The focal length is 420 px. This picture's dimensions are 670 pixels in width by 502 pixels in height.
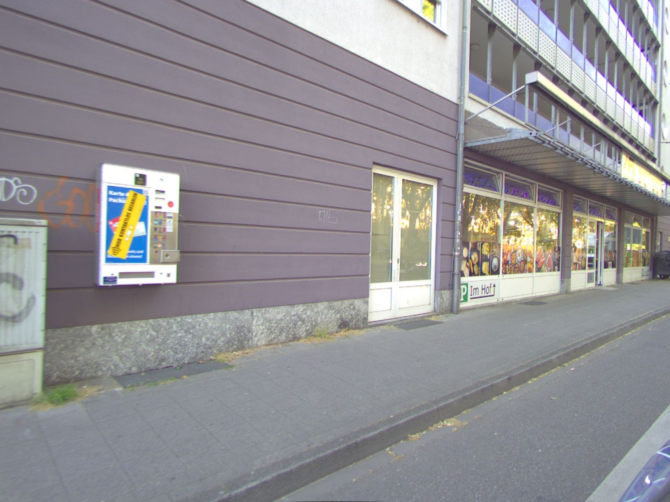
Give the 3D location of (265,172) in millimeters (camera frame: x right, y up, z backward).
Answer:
(-835, 907, -4993)

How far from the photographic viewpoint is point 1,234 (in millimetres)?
3050

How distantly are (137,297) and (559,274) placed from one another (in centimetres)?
1168

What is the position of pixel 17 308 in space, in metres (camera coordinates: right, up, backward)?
(-2.39, -0.42, -3.15)

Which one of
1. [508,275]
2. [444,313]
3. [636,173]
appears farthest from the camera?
[636,173]

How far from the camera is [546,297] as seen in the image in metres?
10.9

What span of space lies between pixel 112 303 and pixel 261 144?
234 cm

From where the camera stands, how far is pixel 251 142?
16.0 feet

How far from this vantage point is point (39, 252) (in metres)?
3.23

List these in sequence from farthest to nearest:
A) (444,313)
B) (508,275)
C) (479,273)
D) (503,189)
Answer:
(503,189) > (508,275) > (479,273) > (444,313)

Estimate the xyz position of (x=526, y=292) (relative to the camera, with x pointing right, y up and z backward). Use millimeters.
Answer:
(4890, -1008, -10578)

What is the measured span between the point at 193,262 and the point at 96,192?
44.1 inches

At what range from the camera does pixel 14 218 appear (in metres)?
3.11

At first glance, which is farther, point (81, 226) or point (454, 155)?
point (454, 155)

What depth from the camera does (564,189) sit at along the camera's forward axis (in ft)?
40.4

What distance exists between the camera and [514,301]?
963 cm

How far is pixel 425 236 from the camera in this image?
7.58 metres

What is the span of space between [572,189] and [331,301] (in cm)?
999

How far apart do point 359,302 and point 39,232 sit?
13.4 ft

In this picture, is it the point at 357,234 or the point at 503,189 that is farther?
the point at 503,189

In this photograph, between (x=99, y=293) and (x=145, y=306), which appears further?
(x=145, y=306)

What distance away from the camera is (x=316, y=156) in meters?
5.53

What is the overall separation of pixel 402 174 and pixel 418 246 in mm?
1296
